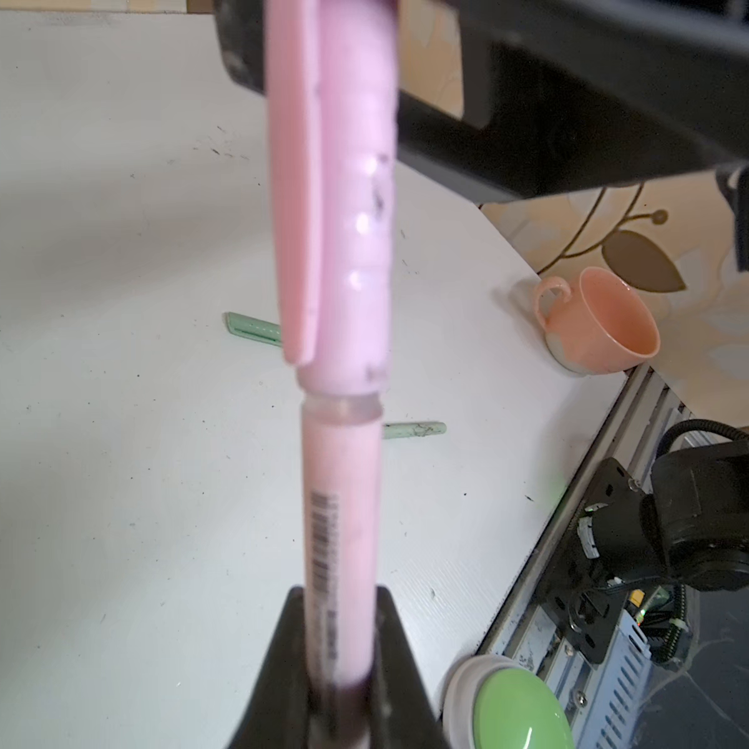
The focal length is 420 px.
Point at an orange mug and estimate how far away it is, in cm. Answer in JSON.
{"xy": [605, 334], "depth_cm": 44.6}
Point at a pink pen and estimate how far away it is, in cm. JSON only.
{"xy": [330, 40], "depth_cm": 4.5}
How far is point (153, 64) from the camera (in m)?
0.470
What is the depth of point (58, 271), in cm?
32.0
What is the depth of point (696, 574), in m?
0.298
